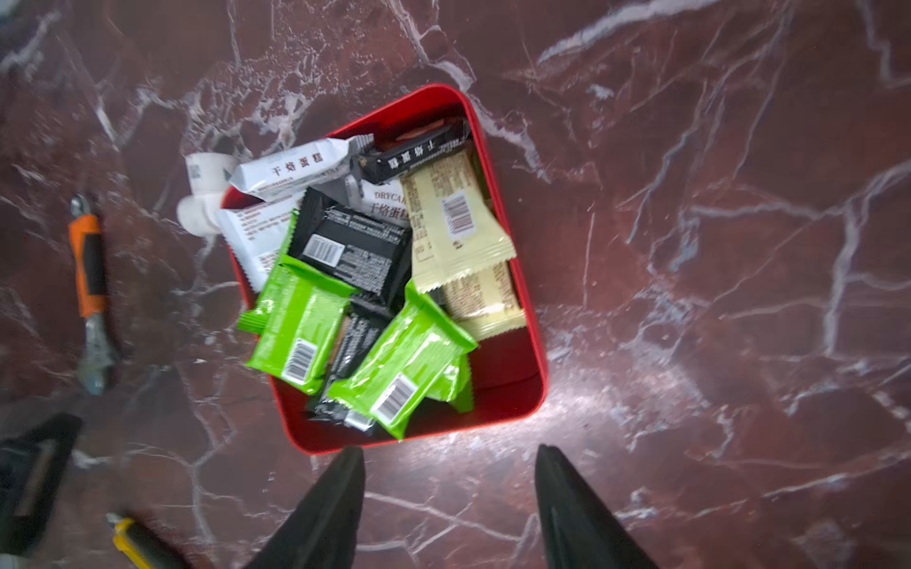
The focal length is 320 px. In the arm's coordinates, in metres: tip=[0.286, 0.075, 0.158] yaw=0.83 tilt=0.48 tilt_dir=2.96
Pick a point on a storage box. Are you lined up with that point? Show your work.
Storage box: pixel (510, 380)
Spot straight below the gripper: (502, 340)
Error right in the picture ≈ 0.007 m
Error up in the picture ≈ -0.028 m
Picture right, in the arm's axes = (cos(yaw), sin(yaw)) = (cos(0.83), sin(0.83)) = (0.675, 0.738)
Picture up, in the arm's axes = (-sin(yaw), cos(yaw)) = (-0.738, 0.675)
Move = error right · picture right + error up · picture up = 0.007 · (0.675, 0.738) + (-0.028) · (-0.738, 0.675) = (0.025, -0.014) m
Goal = tip + move = (0.286, 0.075) + (0.025, -0.014) = (0.311, 0.061) m
Length of the move = √(0.025² + (-0.014)²) = 0.029 m
Lined up (within 0.02 m)? 0.029 ≥ 0.02, so no
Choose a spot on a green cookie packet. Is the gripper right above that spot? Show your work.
Green cookie packet: pixel (422, 342)
Spot straight below the gripper: (502, 340)
Error right in the picture ≈ -0.040 m
Error up in the picture ≈ 0.010 m
Picture right, in the arm's axes = (cos(yaw), sin(yaw)) = (cos(0.83), sin(0.83)) = (0.675, 0.738)
Picture up, in the arm's axes = (-sin(yaw), cos(yaw)) = (-0.738, 0.675)
Move = error right · picture right + error up · picture up = -0.040 · (0.675, 0.738) + 0.010 · (-0.738, 0.675) = (-0.034, -0.023) m
Goal = tip + move = (0.286, 0.075) + (-0.034, -0.023) = (0.252, 0.052) m
Length of the move = √((-0.034)² + (-0.023)²) = 0.041 m
Lined up (within 0.02 m)? 0.041 ≥ 0.02, so no
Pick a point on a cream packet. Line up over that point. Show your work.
Cream packet: pixel (463, 242)
Spot straight below the gripper: (502, 340)
Error right in the picture ≈ -0.015 m
Error up in the picture ≈ 0.064 m
Picture right, in the arm's axes = (cos(yaw), sin(yaw)) = (cos(0.83), sin(0.83)) = (0.675, 0.738)
Picture up, in the arm's axes = (-sin(yaw), cos(yaw)) = (-0.738, 0.675)
Move = error right · picture right + error up · picture up = -0.015 · (0.675, 0.738) + 0.064 · (-0.738, 0.675) = (-0.057, 0.032) m
Goal = tip + move = (0.286, 0.075) + (-0.057, 0.032) = (0.229, 0.107) m
Length of the move = √((-0.057)² + 0.032²) = 0.065 m
Lined up before the move (within 0.02 m)? 0.065 ≥ 0.02, so no
